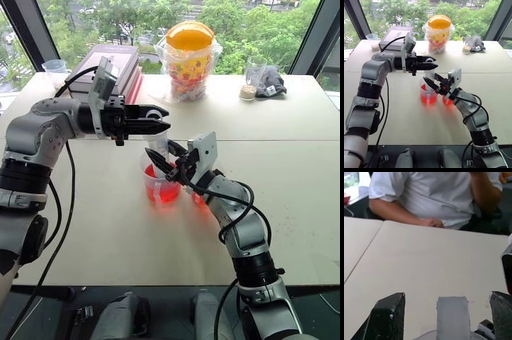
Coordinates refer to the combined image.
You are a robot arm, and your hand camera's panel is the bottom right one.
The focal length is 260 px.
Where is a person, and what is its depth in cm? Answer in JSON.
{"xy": [436, 173], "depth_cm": 95.4}
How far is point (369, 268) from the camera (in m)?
0.49
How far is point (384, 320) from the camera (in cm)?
7.5
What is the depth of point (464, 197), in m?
1.03
